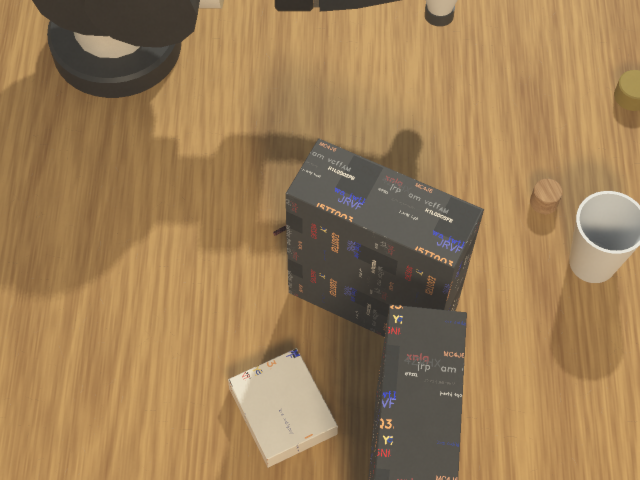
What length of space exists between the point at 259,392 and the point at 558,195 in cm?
36.5

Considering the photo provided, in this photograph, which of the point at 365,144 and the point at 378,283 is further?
the point at 365,144

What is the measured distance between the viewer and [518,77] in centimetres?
126.9

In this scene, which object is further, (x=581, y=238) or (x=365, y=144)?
(x=365, y=144)

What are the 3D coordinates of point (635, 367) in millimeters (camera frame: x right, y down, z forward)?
(303, 122, 1112)

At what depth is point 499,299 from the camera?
114.4 centimetres

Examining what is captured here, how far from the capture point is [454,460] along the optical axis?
855 mm

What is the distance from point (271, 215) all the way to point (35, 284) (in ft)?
0.80

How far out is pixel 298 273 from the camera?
1.09m

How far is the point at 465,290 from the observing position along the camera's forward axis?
1.15 m

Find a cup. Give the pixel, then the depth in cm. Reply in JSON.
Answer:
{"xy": [608, 231], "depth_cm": 114.9}

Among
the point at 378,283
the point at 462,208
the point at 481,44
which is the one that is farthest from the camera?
the point at 481,44

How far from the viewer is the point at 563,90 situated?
126.1 cm

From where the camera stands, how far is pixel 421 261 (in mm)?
957

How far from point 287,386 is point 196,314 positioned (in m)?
0.13

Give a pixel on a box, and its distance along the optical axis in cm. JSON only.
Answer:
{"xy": [374, 238], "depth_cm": 96.2}

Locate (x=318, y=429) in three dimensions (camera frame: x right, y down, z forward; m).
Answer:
(-0.001, 0.172, 1.052)

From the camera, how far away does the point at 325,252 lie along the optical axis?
1028 mm

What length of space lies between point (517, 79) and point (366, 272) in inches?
14.32
